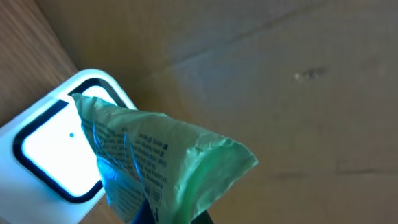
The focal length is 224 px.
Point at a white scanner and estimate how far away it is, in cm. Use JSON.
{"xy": [49, 165], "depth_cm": 15.4}
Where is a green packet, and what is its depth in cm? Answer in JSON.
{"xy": [164, 158], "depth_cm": 7.5}
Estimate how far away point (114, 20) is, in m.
0.221
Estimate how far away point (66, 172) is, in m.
0.161
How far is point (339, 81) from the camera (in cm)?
16.8
